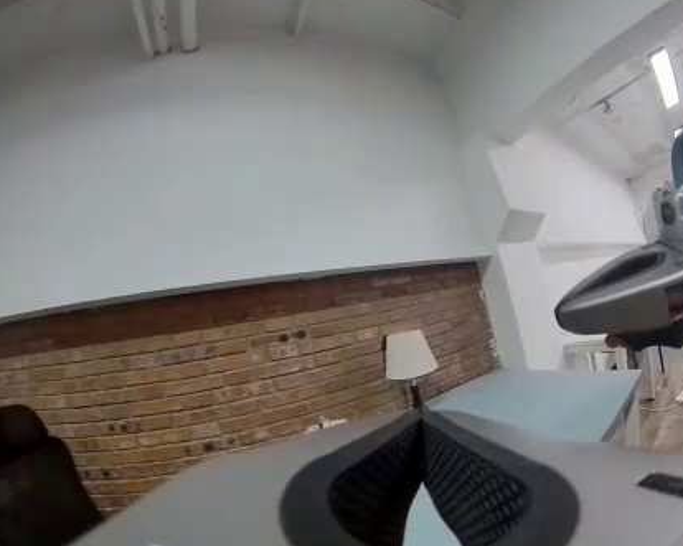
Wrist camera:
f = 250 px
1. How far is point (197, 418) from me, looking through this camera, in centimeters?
Estimated at 81.2 cm.
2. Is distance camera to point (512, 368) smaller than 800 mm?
no
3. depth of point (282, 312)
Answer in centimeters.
Looks like 101.4 cm.
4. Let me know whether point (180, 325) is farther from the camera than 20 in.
yes
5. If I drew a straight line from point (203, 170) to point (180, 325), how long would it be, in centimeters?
Roughly 60.8 cm.
